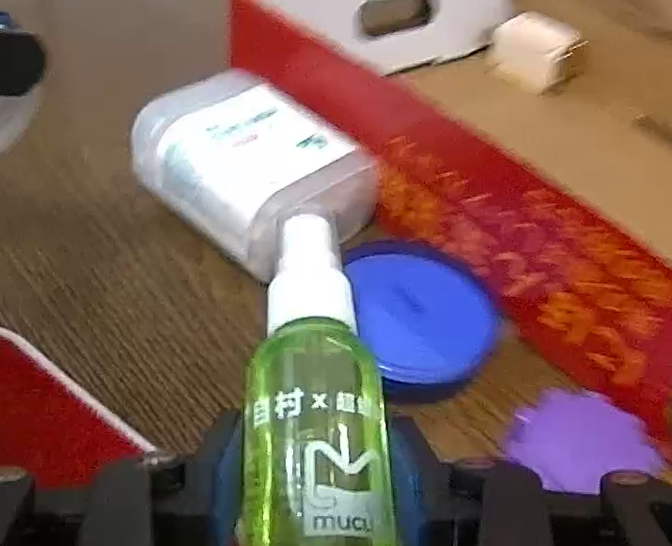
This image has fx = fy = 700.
Is the gap between the camera and the green spray bottle seen at (320,471) smaller than 2.5 inches? Format: JSON
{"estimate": false}
I need to know: is pixel (499,84) nearer the camera than pixel (198,180) is? Format: JSON
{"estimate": false}
Please tell me the depth of pixel (449,258) as seen from the camera. (Unit: inches) A rough figure will do. Format: JSON
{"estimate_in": 11}
Depth estimate for pixel (209,207), please. (Unit: inches) A rough figure will do. Format: JSON
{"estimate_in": 10}
Pixel (259,256) further away than pixel (390,12)? Format: JSON
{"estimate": false}
How far from the camera would you say pixel (479,196) is (inches)? A rough figure will do. Format: JSON
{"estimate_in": 10}
how far is pixel (198,180) from the green spray bottle seen at (320,471) in real life
(Unit: inches) A rough figure will do. Format: JSON
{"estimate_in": 6}
